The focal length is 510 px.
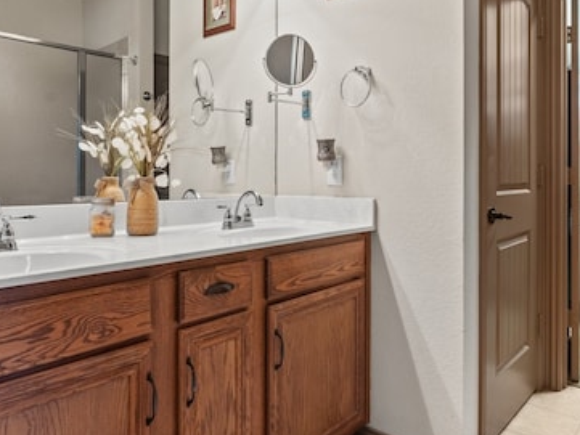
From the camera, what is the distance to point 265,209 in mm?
2241

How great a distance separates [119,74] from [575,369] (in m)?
2.49

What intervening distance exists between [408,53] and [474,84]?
260mm

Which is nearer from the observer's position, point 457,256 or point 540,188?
point 457,256

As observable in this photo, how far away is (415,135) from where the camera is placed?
177 centimetres

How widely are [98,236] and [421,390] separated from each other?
1215mm

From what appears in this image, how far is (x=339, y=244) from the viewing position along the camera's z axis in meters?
1.75

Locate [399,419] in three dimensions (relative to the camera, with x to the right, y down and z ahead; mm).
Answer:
(406, 750, 1839)

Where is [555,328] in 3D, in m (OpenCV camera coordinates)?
(1.29, 0.54, 2.39)

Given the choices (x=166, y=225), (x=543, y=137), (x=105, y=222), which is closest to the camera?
(x=105, y=222)

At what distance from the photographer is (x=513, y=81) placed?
2015 mm

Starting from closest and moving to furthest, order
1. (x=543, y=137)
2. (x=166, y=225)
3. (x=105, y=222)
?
(x=105, y=222), (x=166, y=225), (x=543, y=137)

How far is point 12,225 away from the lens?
1.53 meters

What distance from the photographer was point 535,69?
228 cm

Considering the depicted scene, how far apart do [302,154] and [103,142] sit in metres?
0.80

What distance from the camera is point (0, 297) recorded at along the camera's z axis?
0.94 metres

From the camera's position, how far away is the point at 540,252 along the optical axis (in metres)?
2.36

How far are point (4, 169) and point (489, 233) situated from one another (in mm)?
1599

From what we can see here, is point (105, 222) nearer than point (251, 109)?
Yes

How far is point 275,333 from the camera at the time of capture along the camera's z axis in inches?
59.4

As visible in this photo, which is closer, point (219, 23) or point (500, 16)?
point (500, 16)

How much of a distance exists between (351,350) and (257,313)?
0.52m

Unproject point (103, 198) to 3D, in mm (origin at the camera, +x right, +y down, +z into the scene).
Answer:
(-593, -61, 1657)
